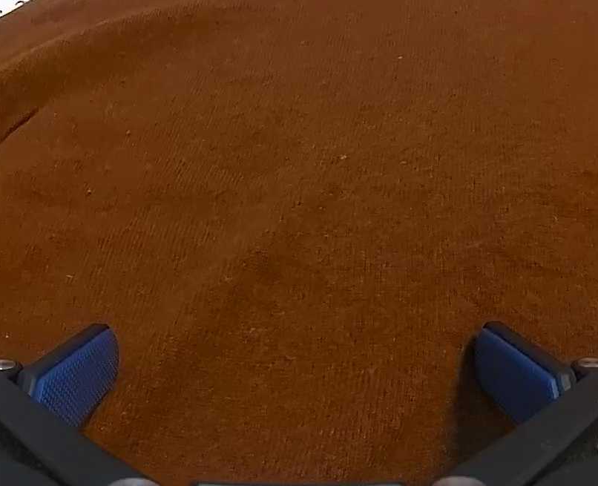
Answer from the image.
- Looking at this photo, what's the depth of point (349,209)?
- 179 millimetres
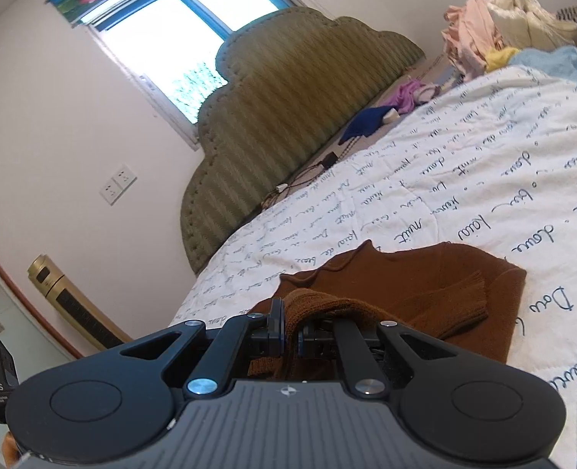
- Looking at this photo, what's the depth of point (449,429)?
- 38 millimetres
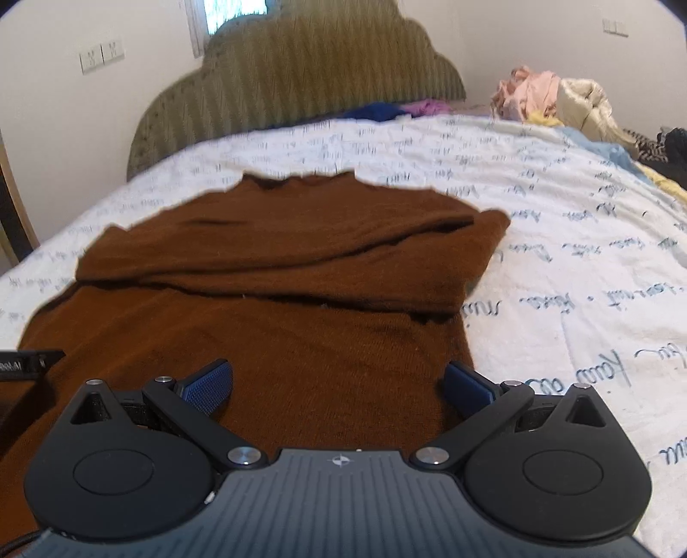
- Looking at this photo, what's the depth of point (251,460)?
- 55 millimetres
